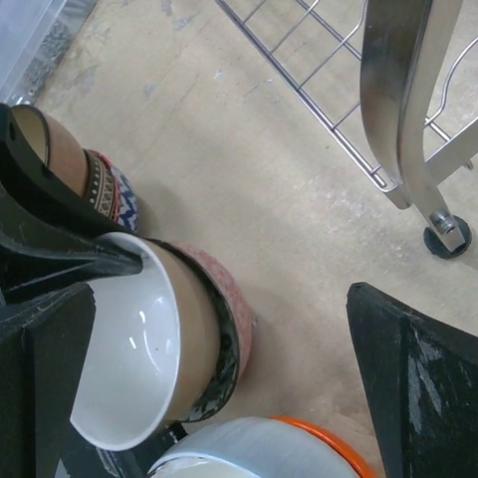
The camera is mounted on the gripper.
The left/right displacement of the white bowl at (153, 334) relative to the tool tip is 45 millimetres left.
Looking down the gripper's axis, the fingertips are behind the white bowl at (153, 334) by 50 millimetres.
